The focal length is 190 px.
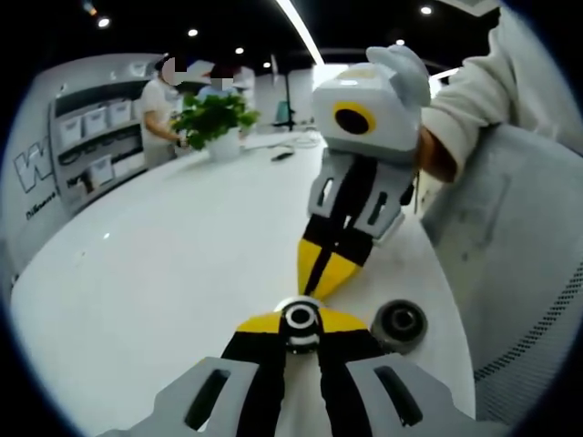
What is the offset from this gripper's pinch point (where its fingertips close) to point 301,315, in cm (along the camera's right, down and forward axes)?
(0.0, -0.2, -0.4)

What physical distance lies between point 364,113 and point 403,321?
5.61 inches

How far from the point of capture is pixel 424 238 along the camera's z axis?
0.216m

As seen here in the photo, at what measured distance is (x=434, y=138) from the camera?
158 millimetres

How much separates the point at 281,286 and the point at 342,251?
6.9 cm

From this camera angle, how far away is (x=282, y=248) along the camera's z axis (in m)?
0.222

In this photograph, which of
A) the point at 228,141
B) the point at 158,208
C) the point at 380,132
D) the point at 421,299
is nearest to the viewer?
the point at 380,132

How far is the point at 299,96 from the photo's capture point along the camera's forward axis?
13.832ft

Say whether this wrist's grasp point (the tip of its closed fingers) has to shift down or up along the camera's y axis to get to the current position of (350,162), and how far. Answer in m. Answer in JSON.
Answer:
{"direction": "up", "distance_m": 0.112}

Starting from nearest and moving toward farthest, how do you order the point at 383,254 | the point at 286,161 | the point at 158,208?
the point at 383,254 → the point at 158,208 → the point at 286,161

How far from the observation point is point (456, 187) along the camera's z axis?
7.91 inches

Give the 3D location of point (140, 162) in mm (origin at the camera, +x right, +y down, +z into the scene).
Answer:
(-1947, -769, 1740)

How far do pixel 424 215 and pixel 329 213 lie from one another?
0.198 meters

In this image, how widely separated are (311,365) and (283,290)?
2.95 inches

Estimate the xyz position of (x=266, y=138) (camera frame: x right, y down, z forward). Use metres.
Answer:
(-0.213, -0.597, 1.253)

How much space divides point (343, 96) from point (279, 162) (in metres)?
0.512

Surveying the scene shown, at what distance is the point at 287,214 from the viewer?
29.1 centimetres

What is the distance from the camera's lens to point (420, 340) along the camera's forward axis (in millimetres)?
98

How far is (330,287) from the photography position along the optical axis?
140 mm

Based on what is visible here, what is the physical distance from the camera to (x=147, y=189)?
0.520 m

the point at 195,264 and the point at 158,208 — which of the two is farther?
the point at 158,208

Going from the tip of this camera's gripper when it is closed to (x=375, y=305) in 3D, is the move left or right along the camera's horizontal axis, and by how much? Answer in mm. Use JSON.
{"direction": "right", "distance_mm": 64}

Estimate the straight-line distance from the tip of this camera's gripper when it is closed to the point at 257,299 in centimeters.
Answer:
5.9

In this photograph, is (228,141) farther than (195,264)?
Yes

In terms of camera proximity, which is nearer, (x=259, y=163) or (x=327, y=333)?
(x=327, y=333)

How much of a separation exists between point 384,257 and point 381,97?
162mm

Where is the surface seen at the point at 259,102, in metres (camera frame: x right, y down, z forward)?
(-0.983, -3.168, 4.259)
